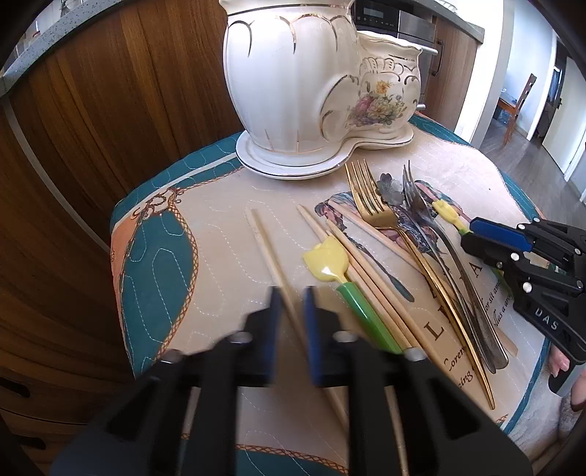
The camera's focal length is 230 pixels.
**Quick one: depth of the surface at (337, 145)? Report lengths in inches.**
It's roughly 6.4in from the lens.

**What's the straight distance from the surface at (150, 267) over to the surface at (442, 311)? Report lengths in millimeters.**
Roughly 199mm in a straight line.

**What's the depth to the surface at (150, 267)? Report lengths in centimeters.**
It's roughly 13.7cm from the lens.

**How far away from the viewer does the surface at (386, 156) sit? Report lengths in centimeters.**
It's about 19.8cm away.

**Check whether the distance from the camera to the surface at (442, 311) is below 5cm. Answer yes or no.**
No.

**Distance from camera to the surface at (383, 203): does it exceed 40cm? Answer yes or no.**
No.

